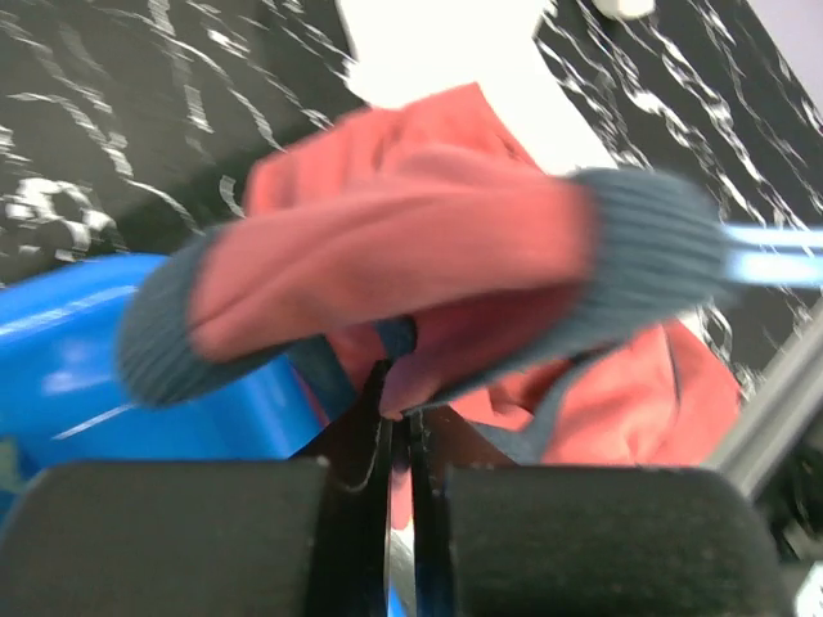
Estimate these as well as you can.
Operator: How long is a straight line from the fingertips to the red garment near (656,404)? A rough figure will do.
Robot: Around 18 cm
